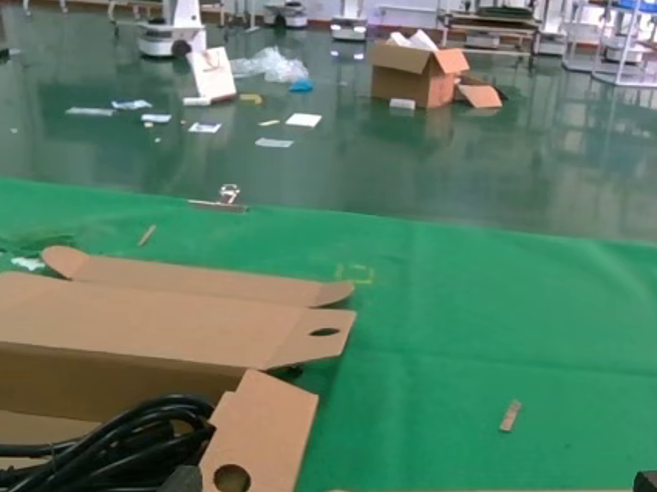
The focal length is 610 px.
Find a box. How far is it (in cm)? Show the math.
Position in the image: (418, 75)
Edges: (372, 72), (454, 80)
Size in the image = sqrt((454 - 372)^2 + (80 - 72)^2) = 82 px
True size: about 55.9 cm
Depth = focal length * true size / size in the image = 610 * 55.9 / 82 = 415.8 cm
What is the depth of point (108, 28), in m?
5.419
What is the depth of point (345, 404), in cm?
44.8
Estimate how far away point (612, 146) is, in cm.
364.1
